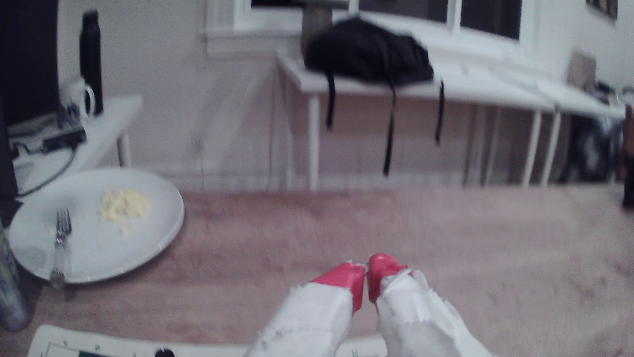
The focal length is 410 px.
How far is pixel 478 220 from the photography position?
48.5 centimetres

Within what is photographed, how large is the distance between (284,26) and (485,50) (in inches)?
35.80

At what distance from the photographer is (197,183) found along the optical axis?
171.9cm

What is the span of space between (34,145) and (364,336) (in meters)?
0.672

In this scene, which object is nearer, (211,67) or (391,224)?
(391,224)

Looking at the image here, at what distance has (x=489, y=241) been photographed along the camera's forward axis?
0.444 m

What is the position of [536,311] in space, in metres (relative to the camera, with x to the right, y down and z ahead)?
(0.202, 0.125, 0.340)

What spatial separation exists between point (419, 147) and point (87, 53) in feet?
4.895

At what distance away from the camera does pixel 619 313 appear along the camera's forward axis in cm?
32.5

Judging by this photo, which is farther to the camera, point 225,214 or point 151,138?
point 151,138

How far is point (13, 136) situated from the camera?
0.543m

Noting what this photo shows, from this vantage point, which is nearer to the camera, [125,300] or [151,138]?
[125,300]

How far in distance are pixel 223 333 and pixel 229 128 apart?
1.421 m

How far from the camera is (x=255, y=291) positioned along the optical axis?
13.66 inches

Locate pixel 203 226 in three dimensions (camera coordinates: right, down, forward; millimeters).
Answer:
(-139, 43, 420)

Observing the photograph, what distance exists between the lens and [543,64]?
1771 mm

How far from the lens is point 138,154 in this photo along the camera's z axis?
5.251 ft

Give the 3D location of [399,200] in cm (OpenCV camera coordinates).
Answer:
(8.4, 1.7, 51.3)

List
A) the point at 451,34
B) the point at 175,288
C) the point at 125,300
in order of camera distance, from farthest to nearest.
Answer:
the point at 451,34 → the point at 175,288 → the point at 125,300

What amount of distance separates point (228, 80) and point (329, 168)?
587 mm

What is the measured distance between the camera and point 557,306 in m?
0.345

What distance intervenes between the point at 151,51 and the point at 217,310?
142.3 centimetres

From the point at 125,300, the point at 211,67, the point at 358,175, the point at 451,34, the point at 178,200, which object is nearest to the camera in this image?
the point at 125,300
